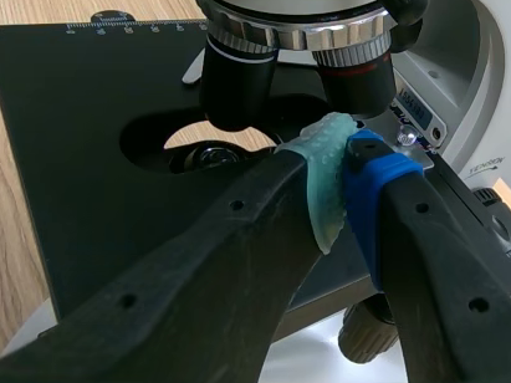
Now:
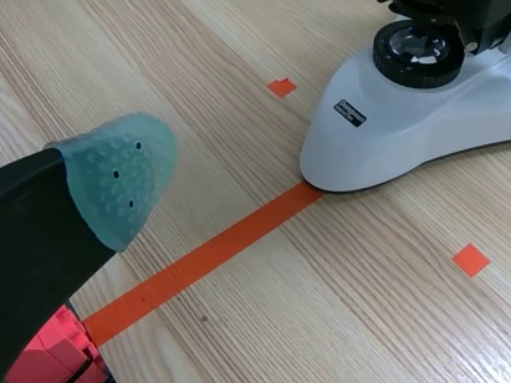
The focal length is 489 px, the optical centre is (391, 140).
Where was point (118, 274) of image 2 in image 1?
out of view
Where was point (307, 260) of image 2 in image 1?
out of view
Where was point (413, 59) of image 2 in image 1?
hidden
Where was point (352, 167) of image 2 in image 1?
out of view
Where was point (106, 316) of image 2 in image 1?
out of view
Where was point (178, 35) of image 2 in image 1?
out of view
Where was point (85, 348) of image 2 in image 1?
out of view
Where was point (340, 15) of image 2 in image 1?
hidden
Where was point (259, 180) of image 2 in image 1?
out of view
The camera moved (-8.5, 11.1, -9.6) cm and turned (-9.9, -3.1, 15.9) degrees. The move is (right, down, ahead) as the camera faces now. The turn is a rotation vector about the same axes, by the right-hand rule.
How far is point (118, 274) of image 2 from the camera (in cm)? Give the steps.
In image 1: out of view, so can't triangulate
Depth ≈ 29.5 cm
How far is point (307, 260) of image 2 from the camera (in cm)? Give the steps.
In image 1: out of view, so can't triangulate
Depth ≈ 31.7 cm
